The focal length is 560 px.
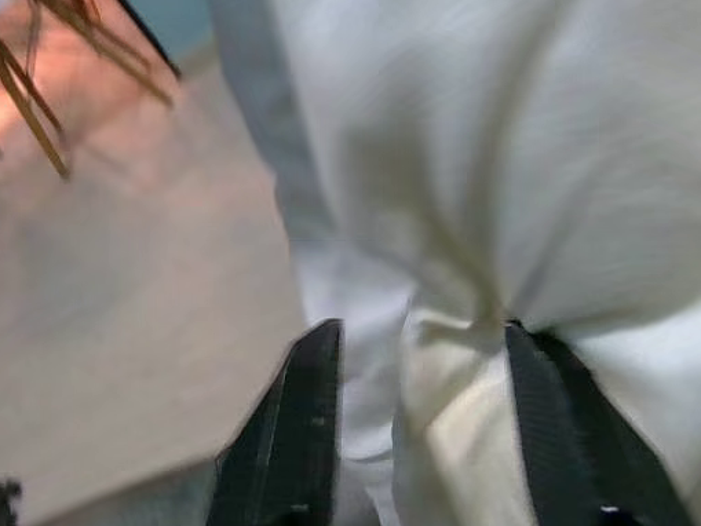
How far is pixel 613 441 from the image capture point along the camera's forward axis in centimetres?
7.4

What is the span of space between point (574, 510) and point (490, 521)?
4.9 centimetres

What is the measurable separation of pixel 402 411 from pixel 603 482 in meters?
0.056

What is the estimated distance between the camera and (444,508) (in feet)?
0.383

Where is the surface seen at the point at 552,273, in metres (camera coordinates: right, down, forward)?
(0.032, 0.002, 0.087)

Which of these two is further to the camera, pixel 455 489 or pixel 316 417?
pixel 455 489

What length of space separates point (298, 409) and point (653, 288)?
0.185 feet

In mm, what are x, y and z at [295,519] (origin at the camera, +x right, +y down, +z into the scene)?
(-7, 31, 68)

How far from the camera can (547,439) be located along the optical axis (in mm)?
81

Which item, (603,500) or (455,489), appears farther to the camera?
(455,489)

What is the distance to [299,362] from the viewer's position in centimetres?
9.0

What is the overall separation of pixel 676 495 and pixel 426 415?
0.055 m

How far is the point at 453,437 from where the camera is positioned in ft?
0.384

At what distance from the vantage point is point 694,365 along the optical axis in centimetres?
8.5

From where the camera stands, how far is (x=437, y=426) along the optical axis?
0.118 m

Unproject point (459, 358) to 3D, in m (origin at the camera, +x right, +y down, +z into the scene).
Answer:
(0.022, 0.020, 0.113)

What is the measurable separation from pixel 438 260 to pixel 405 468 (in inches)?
1.97

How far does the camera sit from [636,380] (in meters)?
0.090

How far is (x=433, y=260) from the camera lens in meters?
0.100

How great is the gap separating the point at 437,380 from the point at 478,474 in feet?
0.073

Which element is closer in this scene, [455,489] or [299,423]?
[299,423]
